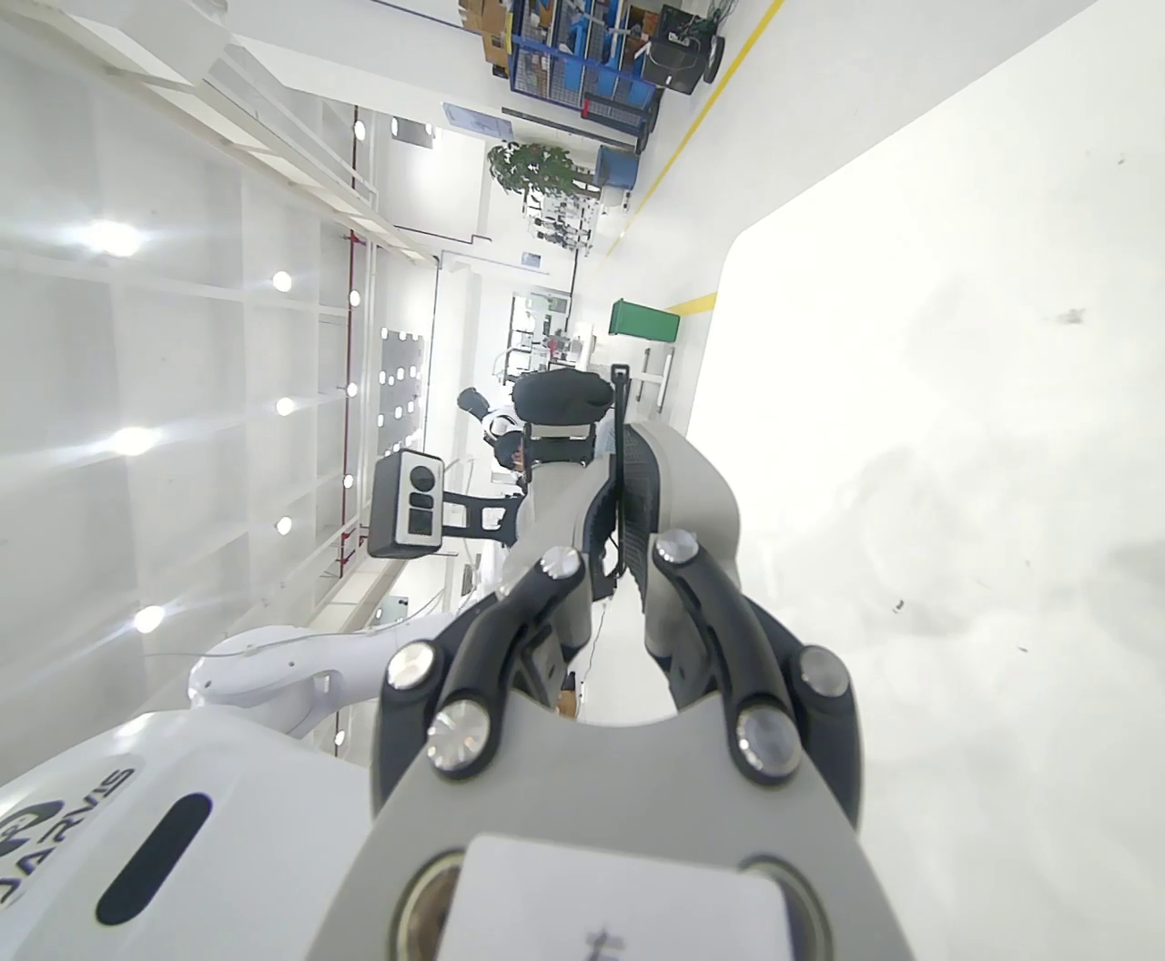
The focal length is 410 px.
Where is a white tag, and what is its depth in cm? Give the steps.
Location: (528, 899)
Opposite edges: (454, 897), (783, 897)
Size in pixels = 783 − 454 = 329 px
Actual size ≈ 3.5 cm
Distance = focal length × actual size / size in pixels = 410 × 3.5 / 329 = 4.4 cm
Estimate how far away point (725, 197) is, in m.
2.369
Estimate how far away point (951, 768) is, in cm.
24.4
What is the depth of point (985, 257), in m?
0.271
